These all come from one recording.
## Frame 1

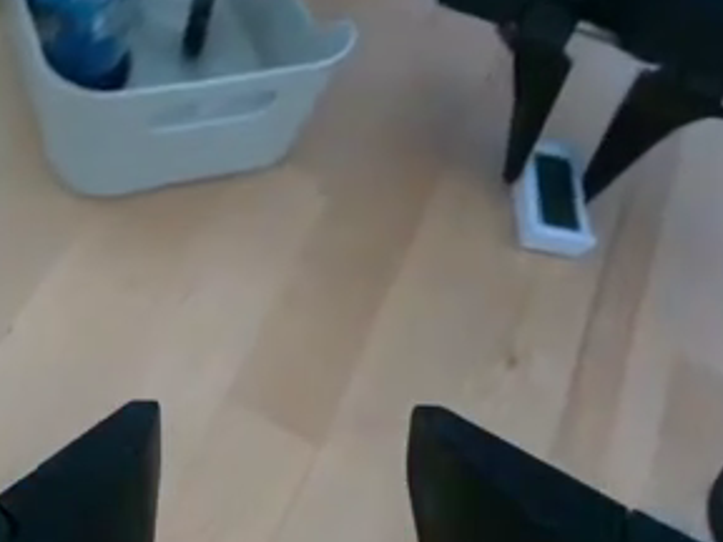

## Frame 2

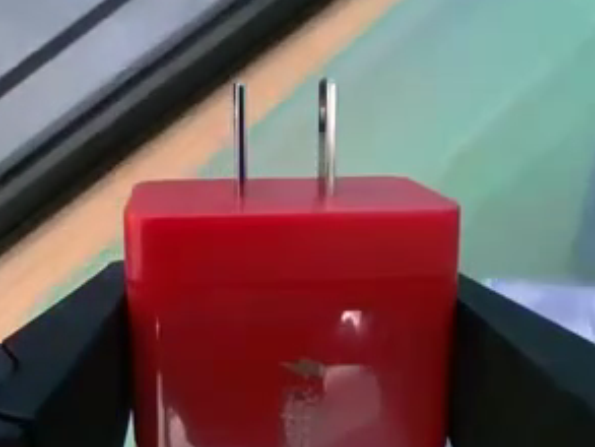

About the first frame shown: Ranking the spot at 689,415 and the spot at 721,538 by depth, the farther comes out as the spot at 689,415.
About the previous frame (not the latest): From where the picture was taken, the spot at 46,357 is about 32 cm away.
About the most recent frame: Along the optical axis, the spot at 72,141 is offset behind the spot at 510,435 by 14 cm.
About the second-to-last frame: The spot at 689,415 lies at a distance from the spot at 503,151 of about 16 cm.
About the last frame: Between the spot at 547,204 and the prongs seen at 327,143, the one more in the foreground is the prongs seen at 327,143.
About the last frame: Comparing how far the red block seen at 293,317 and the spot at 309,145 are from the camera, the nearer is the red block seen at 293,317.
